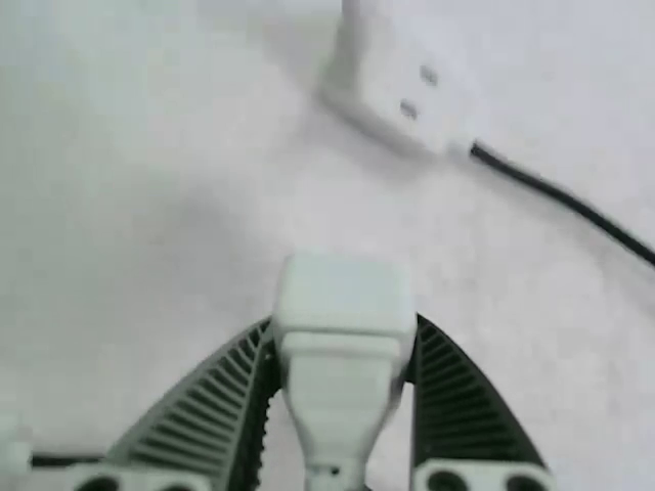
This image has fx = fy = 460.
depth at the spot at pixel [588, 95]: 6 in
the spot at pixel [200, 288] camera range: 6 in
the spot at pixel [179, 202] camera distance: 6 in
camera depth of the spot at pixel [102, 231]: 6 in
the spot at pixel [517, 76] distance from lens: 6 in
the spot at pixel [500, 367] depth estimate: 7 in
